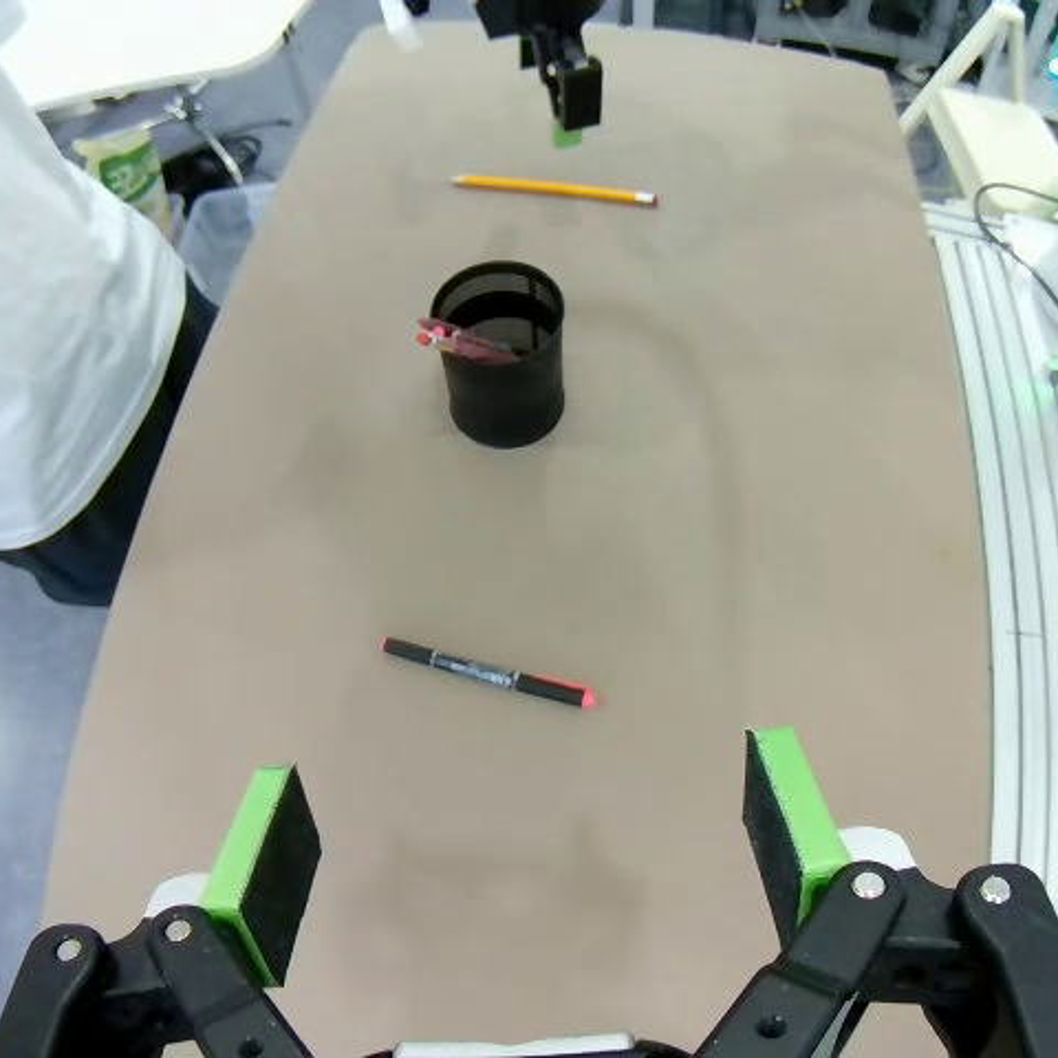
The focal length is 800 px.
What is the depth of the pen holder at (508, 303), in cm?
54.2
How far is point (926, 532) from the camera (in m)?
0.51
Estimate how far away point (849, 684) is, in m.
0.47
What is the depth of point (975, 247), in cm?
77.9
